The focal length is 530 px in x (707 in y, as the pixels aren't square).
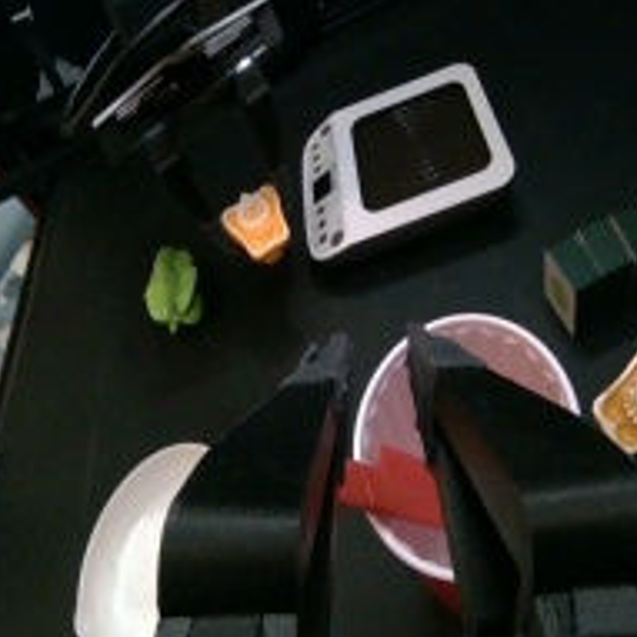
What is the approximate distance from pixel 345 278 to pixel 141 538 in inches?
8.05

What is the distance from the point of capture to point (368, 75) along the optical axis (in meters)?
0.602

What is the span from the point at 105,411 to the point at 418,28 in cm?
47.7

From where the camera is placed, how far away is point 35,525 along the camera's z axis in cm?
40.0

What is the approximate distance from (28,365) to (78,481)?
0.157m

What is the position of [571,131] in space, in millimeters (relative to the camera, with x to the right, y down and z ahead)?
(216, -120, 428)

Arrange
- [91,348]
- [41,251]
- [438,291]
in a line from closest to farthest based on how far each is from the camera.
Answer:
[438,291] < [91,348] < [41,251]

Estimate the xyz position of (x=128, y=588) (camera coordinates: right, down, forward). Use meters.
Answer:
(-0.118, 0.126, 0.336)

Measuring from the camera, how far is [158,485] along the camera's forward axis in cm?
36.6

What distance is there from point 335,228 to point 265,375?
0.343 ft

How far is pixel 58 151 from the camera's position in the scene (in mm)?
709

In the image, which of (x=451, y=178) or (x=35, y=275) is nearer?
(x=451, y=178)

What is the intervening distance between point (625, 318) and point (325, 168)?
0.264 meters

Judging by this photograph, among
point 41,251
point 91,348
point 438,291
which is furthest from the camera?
point 41,251

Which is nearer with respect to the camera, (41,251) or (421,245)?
(421,245)

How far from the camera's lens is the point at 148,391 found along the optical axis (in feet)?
1.428

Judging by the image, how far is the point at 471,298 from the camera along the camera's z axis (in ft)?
1.213

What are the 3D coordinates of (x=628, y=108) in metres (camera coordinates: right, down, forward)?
(0.262, -0.133, 0.418)

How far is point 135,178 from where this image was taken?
0.663 metres

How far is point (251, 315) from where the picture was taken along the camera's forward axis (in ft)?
1.451

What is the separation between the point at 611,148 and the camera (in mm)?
400

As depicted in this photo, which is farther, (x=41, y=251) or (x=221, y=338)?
(x=41, y=251)

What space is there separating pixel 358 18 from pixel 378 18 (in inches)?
1.17
